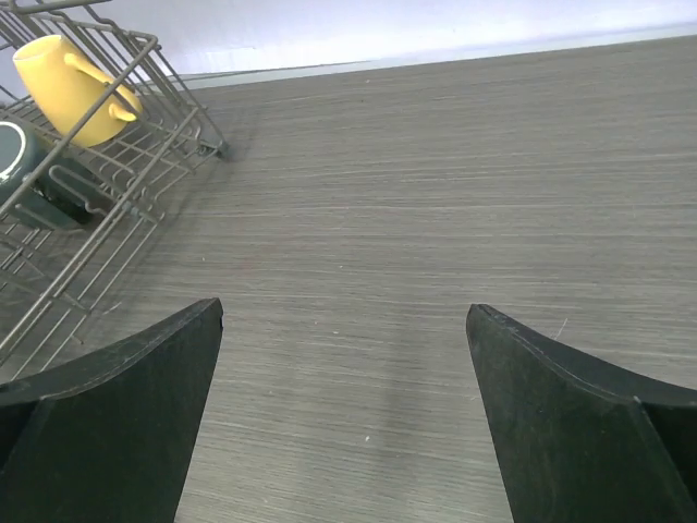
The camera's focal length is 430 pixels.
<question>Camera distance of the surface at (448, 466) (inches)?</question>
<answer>~11.9 in</answer>
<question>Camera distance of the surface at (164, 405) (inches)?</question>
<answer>~4.1 in</answer>
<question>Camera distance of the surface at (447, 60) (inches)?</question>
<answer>~19.5 in</answer>
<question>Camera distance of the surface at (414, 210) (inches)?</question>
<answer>~16.2 in</answer>
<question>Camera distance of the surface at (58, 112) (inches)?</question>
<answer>~18.7 in</answer>
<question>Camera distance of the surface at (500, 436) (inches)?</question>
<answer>~4.6 in</answer>
